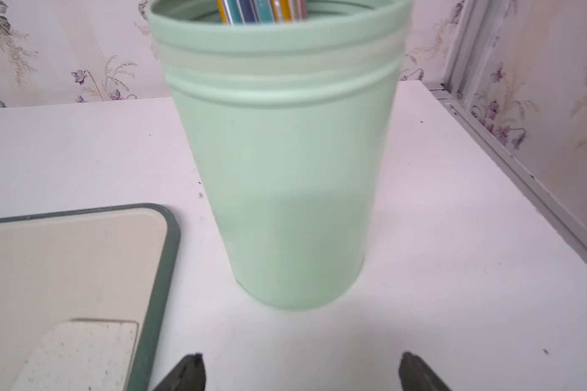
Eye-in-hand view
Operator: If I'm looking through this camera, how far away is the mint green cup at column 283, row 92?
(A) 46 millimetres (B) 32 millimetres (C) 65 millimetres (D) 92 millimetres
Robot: D
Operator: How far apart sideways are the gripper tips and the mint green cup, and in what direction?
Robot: left: 4 millimetres
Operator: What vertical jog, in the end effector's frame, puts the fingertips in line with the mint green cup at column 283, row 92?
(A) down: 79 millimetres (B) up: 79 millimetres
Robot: B
